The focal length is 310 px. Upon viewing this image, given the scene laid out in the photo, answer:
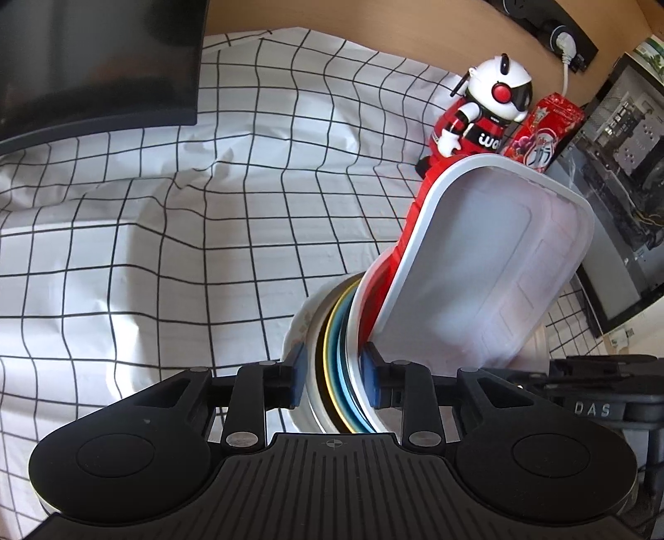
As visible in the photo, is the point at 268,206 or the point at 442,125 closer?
the point at 268,206

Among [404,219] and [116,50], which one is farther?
[404,219]

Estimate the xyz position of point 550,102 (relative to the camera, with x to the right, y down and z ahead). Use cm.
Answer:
(31.1, -24.6, 31.1)

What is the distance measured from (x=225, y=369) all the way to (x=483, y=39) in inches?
21.56

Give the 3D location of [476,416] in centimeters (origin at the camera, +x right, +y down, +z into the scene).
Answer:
(3.6, 3.6, 6.6)

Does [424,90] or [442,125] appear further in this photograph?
[424,90]

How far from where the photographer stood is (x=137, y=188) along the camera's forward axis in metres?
0.254

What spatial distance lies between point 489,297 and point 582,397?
89 millimetres

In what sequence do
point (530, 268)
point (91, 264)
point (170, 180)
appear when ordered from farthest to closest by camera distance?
point (170, 180) > point (91, 264) > point (530, 268)

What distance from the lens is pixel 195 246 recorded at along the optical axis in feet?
0.907

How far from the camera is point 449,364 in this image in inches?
7.64

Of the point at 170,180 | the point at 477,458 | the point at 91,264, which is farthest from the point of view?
the point at 170,180

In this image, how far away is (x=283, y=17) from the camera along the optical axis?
26.7 centimetres

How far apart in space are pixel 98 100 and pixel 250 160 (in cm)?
19.3

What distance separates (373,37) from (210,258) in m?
0.342

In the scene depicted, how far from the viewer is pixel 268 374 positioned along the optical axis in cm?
9.6

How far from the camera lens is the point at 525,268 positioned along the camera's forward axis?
0.160 metres

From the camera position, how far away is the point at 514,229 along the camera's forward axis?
0.498 ft

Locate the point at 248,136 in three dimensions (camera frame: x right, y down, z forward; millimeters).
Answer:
(-99, -163, 333)

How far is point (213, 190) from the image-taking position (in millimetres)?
323

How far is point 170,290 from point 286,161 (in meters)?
0.206

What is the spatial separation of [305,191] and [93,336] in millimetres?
282

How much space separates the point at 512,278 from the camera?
167mm
